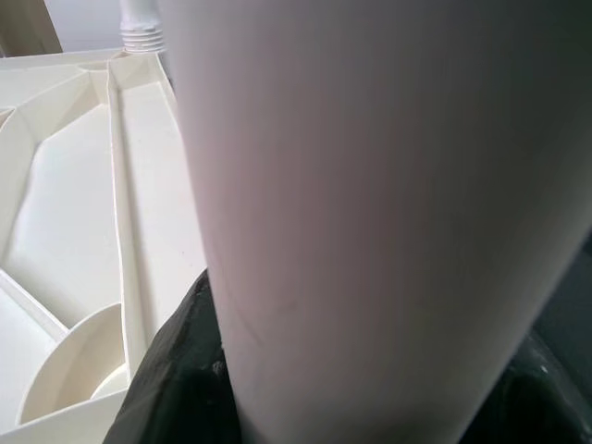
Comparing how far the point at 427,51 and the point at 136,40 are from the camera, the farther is the point at 136,40.
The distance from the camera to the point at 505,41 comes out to 4.4cm.
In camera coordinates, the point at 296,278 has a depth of 5.5cm.
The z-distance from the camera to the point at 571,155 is 4.9cm.
